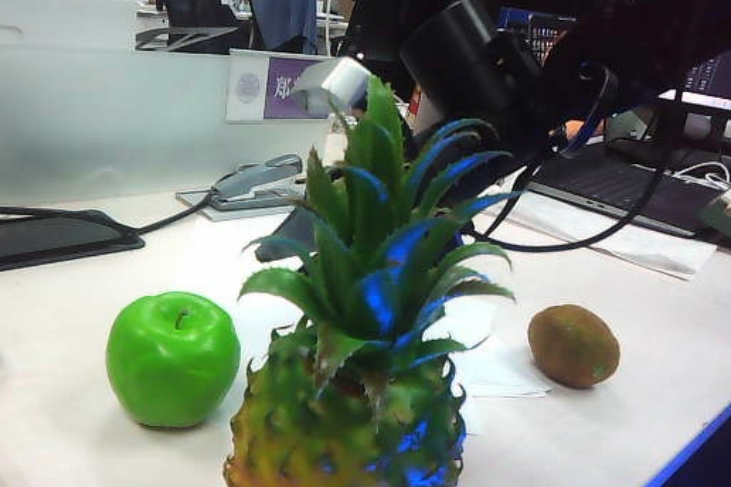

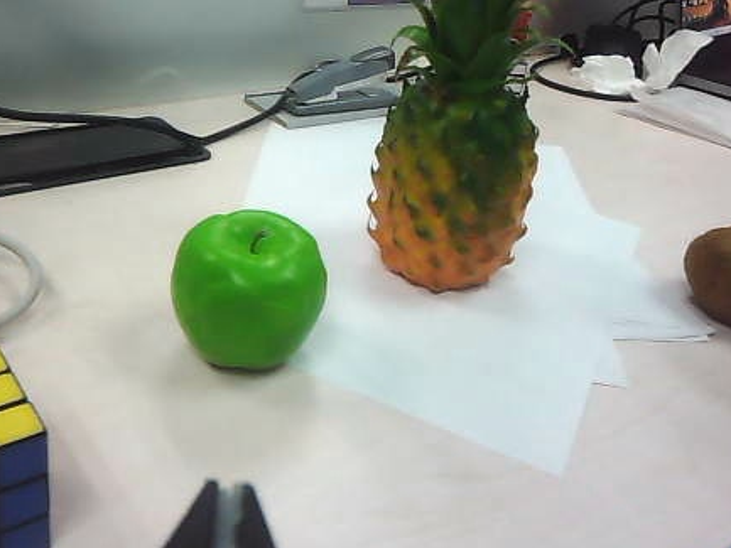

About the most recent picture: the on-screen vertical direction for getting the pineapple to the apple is down
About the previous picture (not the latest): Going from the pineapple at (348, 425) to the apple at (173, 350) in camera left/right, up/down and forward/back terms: 3.5 inches left, 0.5 inches up and 4.7 inches forward.
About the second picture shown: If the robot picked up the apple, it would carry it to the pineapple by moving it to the right in the frame.
